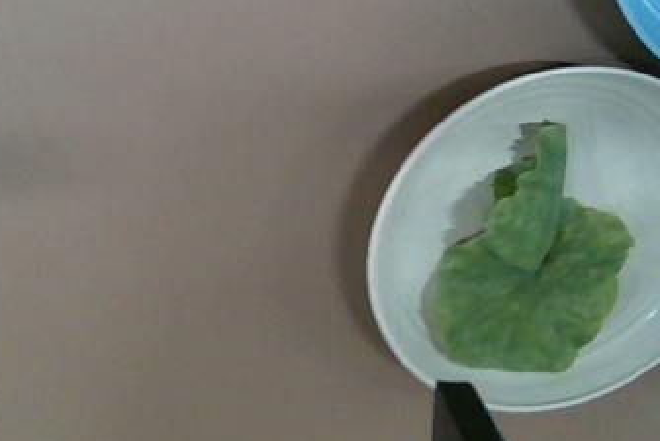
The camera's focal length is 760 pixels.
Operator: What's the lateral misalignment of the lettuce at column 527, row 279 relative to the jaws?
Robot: 154 mm to the right
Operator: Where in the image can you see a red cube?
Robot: Red cube not visible
